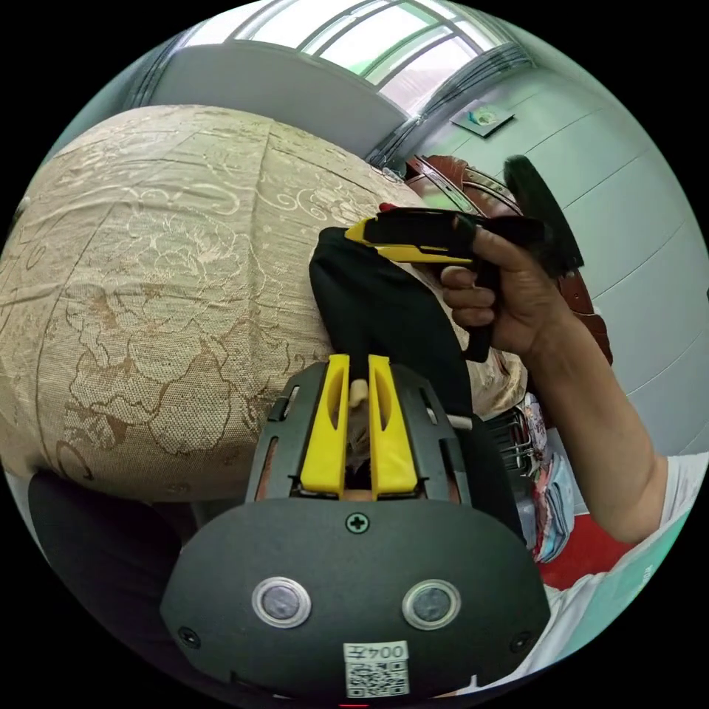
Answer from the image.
how far away is the spot at pixel 383,448 from the camera in this shot
No need to be exact. About 3 inches
What's the range from the camera to the spot at pixel 184,293? No need to be exact. About 7 inches
Camera distance of the spot at pixel 325,353? No need to be exact. About 10 inches
How far is the spot at pixel 278,243 from where the picture was taken? No need to be exact. About 12 inches
Range to the spot at pixel 190,376? No need to be exact. About 6 inches
camera to the spot at pixel 227,235 longer than camera to the spot at pixel 269,359? Yes
